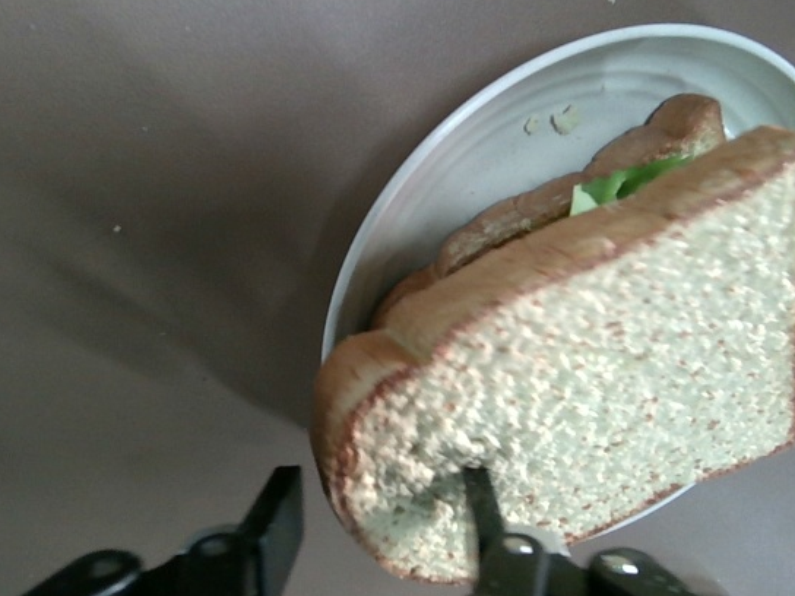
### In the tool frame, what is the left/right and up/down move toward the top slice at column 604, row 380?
6.0cm to the right; 3.7cm up

